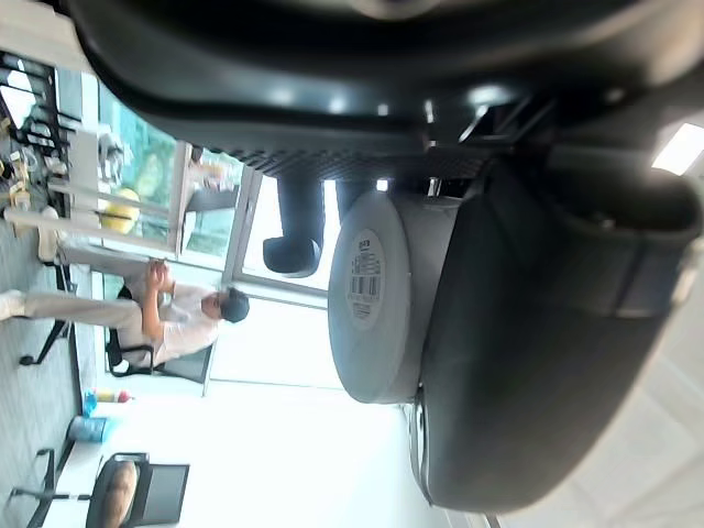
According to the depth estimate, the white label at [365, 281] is 0.09 m from the camera.
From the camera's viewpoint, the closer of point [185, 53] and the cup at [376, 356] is point [185, 53].
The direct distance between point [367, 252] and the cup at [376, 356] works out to 0.03 m.
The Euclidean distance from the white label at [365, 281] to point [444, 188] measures 0.04 m.
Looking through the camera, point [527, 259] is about 0.05 m away.
